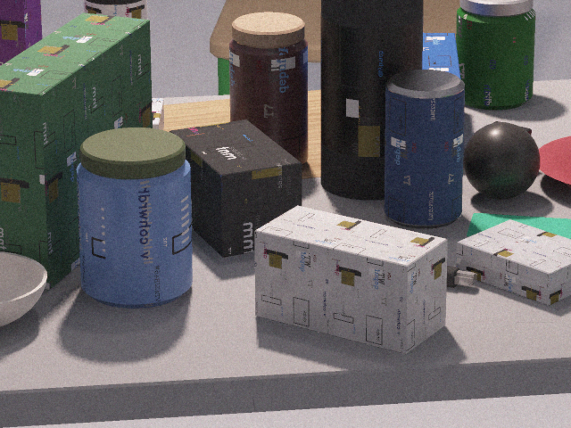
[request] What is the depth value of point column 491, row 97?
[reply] 2.25m
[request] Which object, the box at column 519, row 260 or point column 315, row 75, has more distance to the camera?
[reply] point column 315, row 75
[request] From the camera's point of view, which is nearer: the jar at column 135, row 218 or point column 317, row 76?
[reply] the jar at column 135, row 218
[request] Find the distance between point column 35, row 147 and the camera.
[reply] 1.82m
